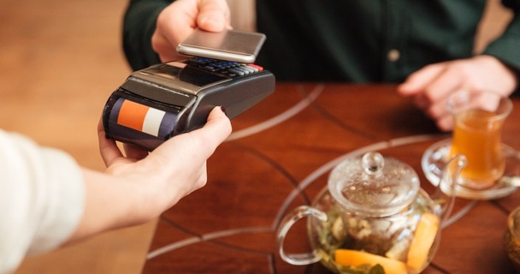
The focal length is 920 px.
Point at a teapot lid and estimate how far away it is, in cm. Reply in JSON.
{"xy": [374, 185], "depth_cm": 80.5}
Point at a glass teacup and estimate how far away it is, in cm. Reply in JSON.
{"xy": [479, 135], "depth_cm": 92.8}
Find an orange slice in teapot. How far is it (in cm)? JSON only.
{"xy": [422, 241], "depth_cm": 80.9}
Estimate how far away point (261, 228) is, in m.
0.89
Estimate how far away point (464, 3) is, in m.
1.21
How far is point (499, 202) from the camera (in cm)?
90.8
